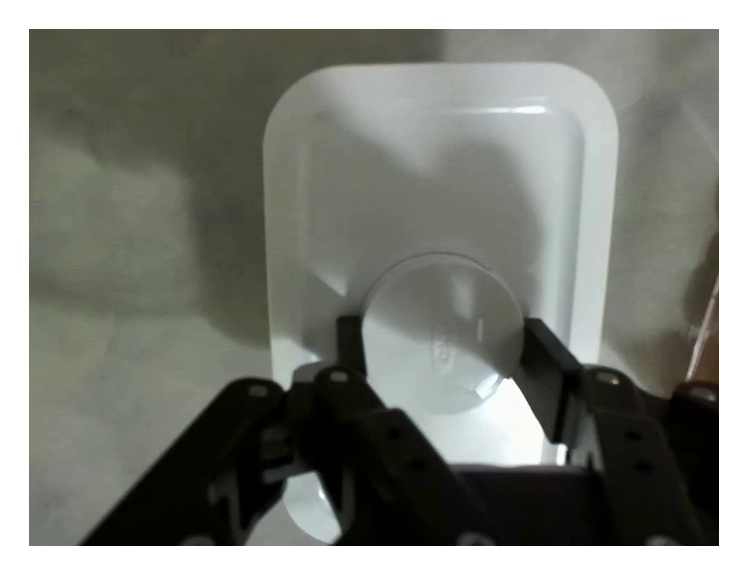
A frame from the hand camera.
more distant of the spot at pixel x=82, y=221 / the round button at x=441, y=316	The spot at pixel x=82, y=221.
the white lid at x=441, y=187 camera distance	16.7 centimetres.
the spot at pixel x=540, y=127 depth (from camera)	16.4 centimetres.
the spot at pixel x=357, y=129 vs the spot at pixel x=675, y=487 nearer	The spot at pixel x=675, y=487.
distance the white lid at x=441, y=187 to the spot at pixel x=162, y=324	16.4 centimetres.
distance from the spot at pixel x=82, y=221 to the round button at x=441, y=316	17.6 centimetres.
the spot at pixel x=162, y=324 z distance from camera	25.8 centimetres.
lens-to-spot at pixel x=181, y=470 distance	9.0 centimetres.
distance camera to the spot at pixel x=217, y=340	26.3 centimetres.
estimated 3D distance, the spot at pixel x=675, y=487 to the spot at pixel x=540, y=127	11.3 centimetres.
